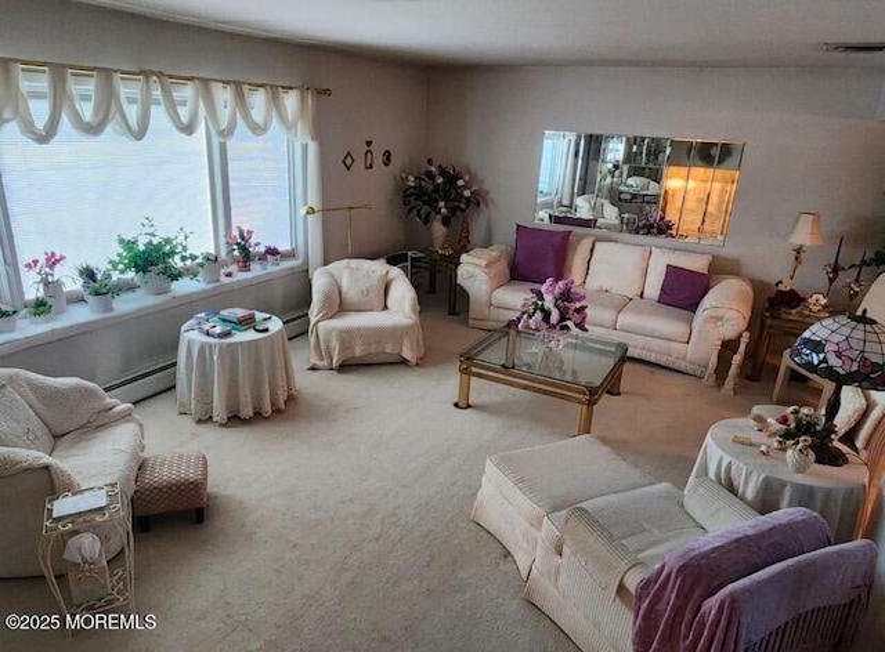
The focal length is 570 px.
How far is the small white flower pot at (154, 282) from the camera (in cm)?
391.4
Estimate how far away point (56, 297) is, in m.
3.404
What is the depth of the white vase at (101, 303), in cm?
352.9
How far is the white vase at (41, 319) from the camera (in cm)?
328.7
